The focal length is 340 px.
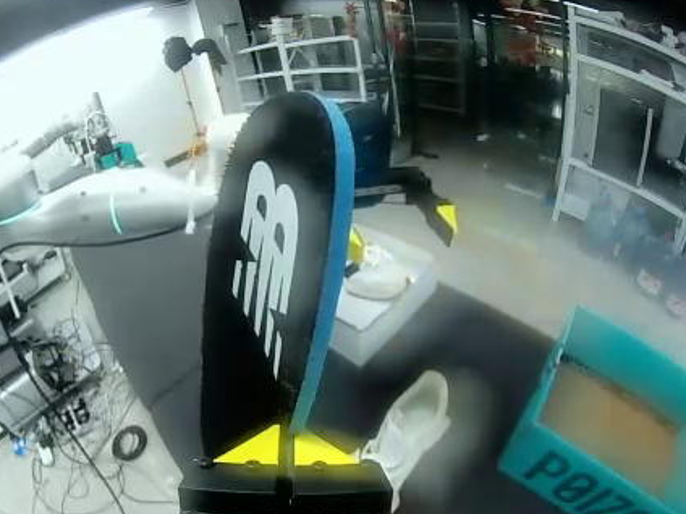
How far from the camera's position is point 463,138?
4444 mm

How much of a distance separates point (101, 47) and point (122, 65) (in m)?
0.419

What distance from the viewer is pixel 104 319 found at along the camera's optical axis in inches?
31.86

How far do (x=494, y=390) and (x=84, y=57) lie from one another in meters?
4.930

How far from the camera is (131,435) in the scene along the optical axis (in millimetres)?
1254

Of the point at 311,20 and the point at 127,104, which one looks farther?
the point at 311,20

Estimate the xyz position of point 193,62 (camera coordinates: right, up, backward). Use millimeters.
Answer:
(-1992, 2907, -4018)

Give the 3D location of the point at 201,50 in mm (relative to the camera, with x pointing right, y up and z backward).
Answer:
(-1868, 3071, -3987)

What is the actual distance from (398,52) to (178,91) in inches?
118.03

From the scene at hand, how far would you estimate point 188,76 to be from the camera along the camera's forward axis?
4.055 m

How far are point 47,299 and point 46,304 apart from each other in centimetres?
8.3

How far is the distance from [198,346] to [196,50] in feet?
15.948

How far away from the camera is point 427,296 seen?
78.4 cm

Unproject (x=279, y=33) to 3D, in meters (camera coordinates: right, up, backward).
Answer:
(-0.654, 2.799, -3.517)

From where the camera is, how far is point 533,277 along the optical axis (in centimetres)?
207.6

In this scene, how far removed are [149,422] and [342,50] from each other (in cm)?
446.4

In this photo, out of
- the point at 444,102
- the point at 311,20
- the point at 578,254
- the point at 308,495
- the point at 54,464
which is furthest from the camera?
the point at 444,102

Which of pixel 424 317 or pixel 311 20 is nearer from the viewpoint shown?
pixel 424 317

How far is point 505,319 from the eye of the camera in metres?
0.710

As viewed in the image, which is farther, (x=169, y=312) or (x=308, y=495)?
(x=169, y=312)

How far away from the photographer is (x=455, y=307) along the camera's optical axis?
752mm

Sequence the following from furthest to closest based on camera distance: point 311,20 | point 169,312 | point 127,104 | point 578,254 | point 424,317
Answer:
point 311,20, point 127,104, point 578,254, point 169,312, point 424,317

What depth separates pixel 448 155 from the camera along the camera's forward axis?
12.674 feet
